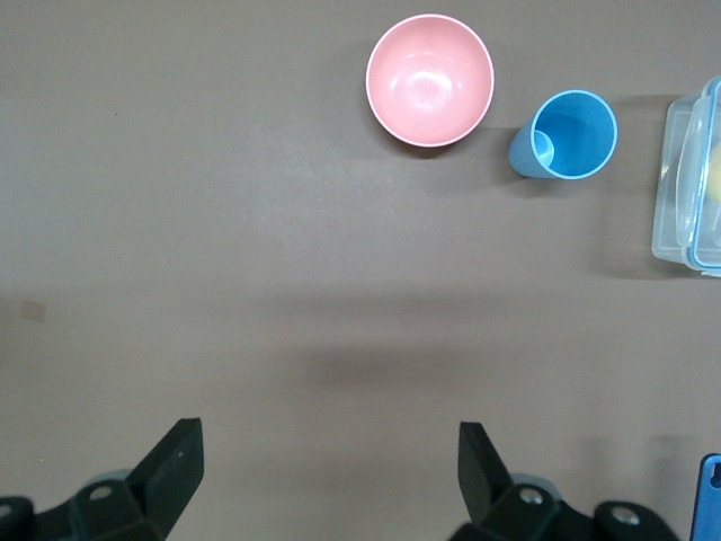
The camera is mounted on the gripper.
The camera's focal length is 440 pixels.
Prompt: Please report the distance between the lens and the spot at pixel [152, 77]. (Unit: mm) Number only.
Response: 506

Prompt: please estimate depth for the spot at pixel [135, 406]
(Unit: mm) Number only.
Response: 546

Prompt: How far does the spot at pixel [180, 227] lie from the point of view of this shot, in mm? Number only.
Response: 523

Prompt: How far does the spot at pixel [80, 236] sit from the spot at pixel [152, 77], in mm? Number only.
Response: 209

